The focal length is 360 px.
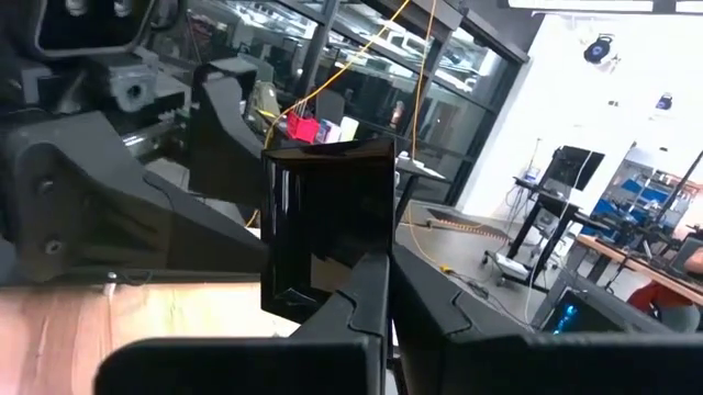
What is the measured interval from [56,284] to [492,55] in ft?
16.762

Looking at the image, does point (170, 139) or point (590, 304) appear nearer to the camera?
point (170, 139)

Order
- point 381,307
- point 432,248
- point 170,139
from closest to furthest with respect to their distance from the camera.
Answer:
point 381,307
point 170,139
point 432,248

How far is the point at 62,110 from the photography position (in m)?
0.131

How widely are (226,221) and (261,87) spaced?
9.722 feet

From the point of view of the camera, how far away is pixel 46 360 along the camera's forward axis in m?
0.333

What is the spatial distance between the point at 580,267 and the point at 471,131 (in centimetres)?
262.2

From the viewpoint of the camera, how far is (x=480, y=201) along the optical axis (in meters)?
5.190

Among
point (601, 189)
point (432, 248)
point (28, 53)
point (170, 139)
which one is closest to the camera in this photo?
point (28, 53)

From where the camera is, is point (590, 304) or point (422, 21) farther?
point (422, 21)

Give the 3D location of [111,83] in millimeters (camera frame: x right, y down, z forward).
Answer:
(-98, -45, 140)

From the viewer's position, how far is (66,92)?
13.1 centimetres

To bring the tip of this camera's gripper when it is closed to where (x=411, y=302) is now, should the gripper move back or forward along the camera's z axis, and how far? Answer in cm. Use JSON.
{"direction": "back", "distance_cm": 3.4}

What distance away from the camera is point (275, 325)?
49.7cm

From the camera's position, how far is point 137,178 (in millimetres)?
120

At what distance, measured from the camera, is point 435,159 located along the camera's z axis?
492.4cm

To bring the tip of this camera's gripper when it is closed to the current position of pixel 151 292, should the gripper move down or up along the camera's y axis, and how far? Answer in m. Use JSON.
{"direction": "down", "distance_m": 0.107}

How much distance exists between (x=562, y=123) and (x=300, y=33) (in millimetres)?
3697

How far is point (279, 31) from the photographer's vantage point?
336.6 cm

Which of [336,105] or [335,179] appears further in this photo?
[336,105]

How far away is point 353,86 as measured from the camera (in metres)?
3.858

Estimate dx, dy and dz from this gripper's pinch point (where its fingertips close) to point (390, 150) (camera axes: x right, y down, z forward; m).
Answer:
(0.000, -0.033, 0.004)

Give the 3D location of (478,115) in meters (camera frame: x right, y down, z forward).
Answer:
(1.668, -1.130, 4.897)

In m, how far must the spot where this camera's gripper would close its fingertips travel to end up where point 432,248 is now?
3.601

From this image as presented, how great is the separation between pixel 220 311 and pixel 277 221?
1.327 feet

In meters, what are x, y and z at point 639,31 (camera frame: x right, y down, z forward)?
(3.443, -2.031, 4.291)

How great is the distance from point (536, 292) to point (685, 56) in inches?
125.38
